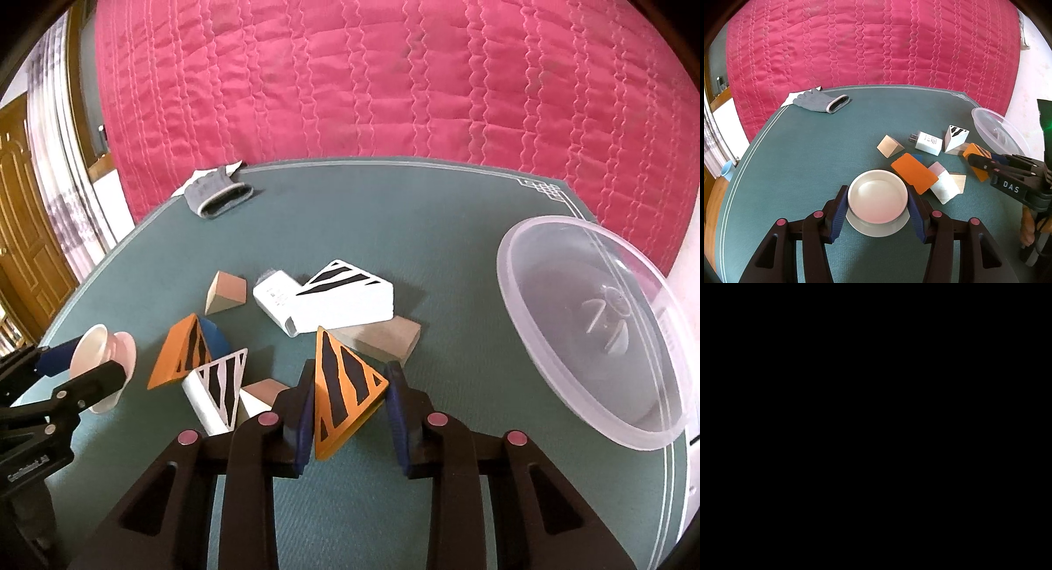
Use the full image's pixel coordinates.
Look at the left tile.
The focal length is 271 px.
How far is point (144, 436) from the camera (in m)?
0.127
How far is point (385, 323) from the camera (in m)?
0.162
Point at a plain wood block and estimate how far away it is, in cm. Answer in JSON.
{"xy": [387, 339], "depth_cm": 15.4}
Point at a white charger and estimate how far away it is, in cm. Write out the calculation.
Position in the image: (275, 303)
Edges: (268, 315), (300, 285)
Span in the image = √((300 − 268)² + (315 − 285)²) = 44 px
Real span ≈ 3.0 cm
Distance = focal length × real span / span in the image = 271 × 3.0 / 44 = 18.5 cm
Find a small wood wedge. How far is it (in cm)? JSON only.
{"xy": [225, 292], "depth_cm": 20.0}
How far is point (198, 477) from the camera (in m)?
0.052
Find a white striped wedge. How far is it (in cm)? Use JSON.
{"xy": [350, 293], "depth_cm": 14.4}
